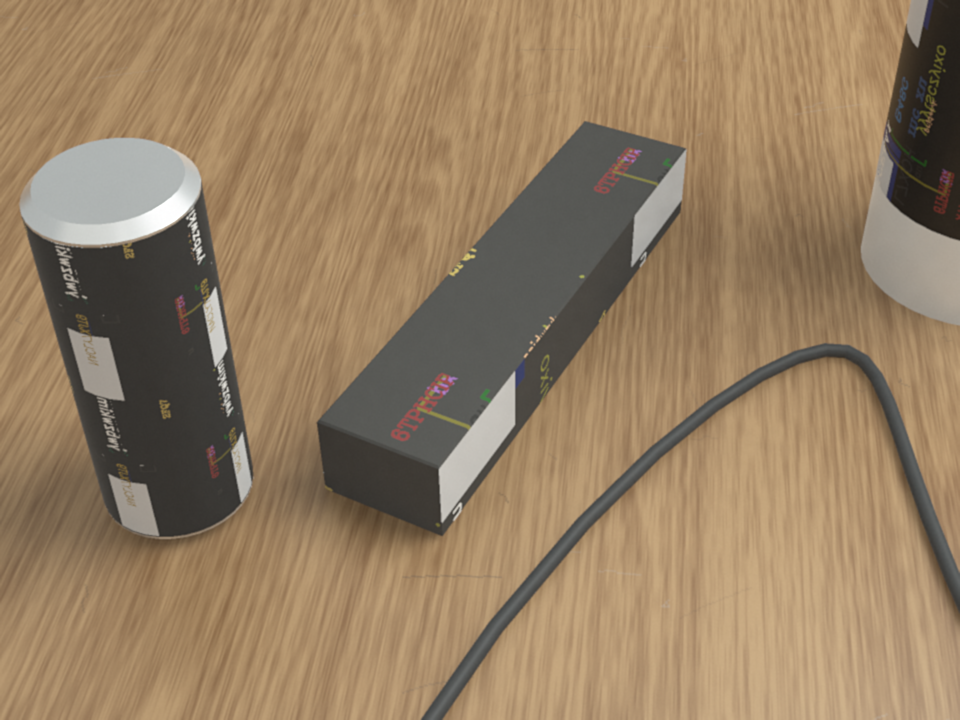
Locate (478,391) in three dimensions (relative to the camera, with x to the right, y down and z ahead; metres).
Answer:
(-0.001, 0.011, 0.489)

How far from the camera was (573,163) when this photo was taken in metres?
0.593

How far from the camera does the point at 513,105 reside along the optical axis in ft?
2.277

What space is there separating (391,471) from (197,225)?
11.1cm

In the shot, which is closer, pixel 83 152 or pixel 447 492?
pixel 83 152

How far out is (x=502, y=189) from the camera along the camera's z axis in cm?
64.0

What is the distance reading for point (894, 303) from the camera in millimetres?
575

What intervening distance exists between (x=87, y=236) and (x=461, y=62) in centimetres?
36.3

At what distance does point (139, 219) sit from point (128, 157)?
32 millimetres

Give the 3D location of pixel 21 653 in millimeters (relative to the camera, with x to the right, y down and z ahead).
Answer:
(-147, 94, 452)

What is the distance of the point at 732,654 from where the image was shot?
1.467ft

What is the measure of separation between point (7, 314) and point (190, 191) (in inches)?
7.93

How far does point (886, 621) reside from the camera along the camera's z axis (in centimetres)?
45.6

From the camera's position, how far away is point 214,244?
2.012 feet

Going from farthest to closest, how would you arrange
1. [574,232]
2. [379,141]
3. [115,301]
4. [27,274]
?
1. [379,141]
2. [27,274]
3. [574,232]
4. [115,301]

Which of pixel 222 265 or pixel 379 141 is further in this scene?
pixel 379 141

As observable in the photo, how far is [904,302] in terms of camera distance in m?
0.573
